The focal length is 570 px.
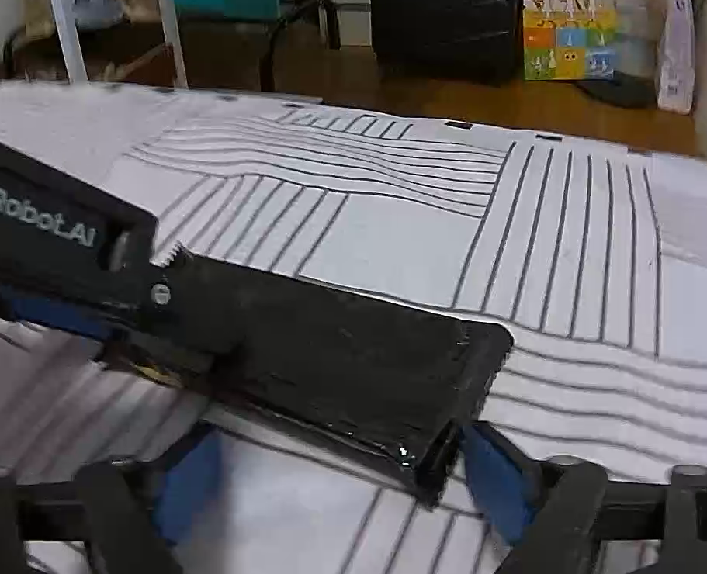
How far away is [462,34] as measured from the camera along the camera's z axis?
132.2 centimetres

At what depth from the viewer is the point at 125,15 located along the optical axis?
55.77 inches

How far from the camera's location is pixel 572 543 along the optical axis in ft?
0.23

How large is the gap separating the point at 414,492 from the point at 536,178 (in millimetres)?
179

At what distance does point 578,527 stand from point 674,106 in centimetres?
160.2

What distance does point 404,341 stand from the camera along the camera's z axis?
0.18m

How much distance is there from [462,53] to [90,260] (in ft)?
4.68

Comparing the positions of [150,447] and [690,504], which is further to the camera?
[150,447]

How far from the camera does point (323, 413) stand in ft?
0.54

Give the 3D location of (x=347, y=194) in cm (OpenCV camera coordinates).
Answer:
(-0.3, -4.3, 26.5)

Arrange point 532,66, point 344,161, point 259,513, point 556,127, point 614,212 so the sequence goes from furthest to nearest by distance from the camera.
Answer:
point 532,66 > point 556,127 > point 344,161 > point 614,212 > point 259,513

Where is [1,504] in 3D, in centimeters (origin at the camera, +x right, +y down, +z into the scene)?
(-5.4, 3.3, 7.3)

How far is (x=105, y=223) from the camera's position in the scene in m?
0.10

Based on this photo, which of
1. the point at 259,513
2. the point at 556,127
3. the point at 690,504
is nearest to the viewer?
the point at 690,504

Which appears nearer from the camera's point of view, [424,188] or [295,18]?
[424,188]

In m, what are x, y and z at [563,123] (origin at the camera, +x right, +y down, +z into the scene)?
(0.496, -0.386, 1.269)

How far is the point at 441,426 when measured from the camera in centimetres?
16.0

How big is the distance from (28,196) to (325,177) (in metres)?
0.20

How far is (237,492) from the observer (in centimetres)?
15.5

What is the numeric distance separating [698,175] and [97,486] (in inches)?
13.02

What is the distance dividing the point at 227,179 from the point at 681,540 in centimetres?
25.5

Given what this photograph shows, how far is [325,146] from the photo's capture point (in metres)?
0.30

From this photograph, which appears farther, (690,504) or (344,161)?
(344,161)
